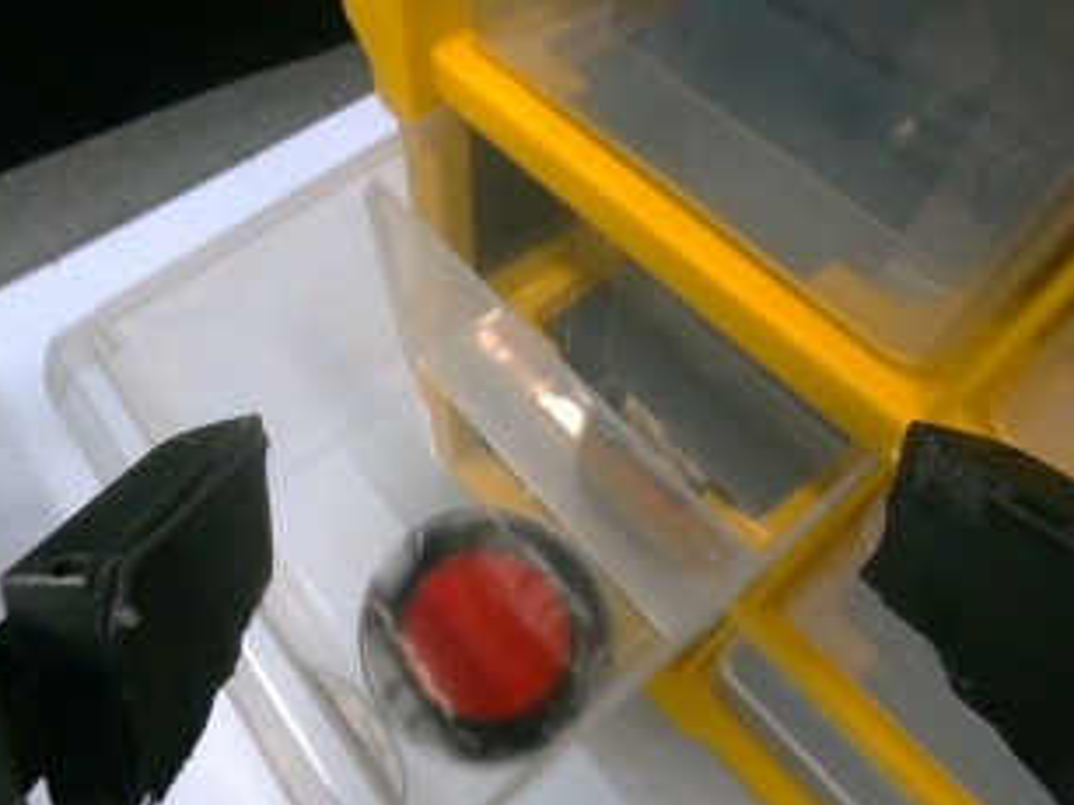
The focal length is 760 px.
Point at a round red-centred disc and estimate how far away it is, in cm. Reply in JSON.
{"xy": [488, 621], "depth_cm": 18.8}
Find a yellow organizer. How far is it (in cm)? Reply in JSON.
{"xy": [481, 61], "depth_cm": 15.6}
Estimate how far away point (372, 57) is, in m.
0.168
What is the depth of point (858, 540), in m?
0.150
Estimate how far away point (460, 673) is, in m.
0.183
